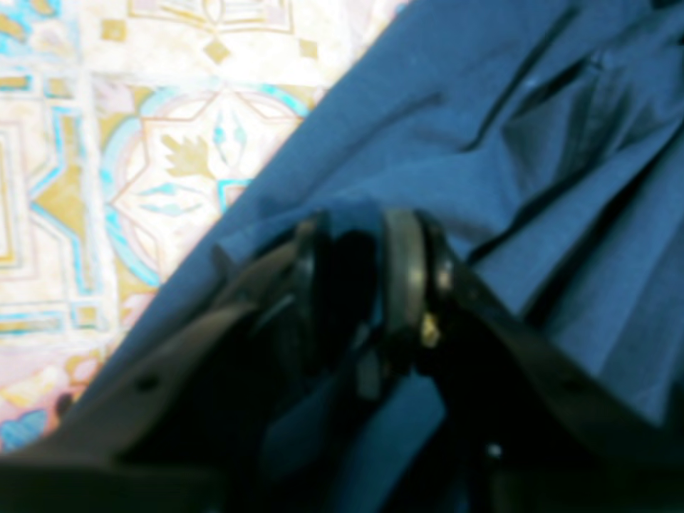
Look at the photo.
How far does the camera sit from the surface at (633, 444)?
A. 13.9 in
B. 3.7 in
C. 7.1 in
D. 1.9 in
D. 1.9 in
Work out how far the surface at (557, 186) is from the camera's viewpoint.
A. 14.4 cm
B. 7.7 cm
A. 14.4 cm
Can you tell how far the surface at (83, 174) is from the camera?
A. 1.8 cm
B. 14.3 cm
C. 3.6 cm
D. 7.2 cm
B. 14.3 cm
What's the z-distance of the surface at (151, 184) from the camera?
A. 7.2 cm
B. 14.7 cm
B. 14.7 cm
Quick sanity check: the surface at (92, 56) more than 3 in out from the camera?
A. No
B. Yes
B. Yes
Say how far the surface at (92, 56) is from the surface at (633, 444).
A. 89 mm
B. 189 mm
B. 189 mm
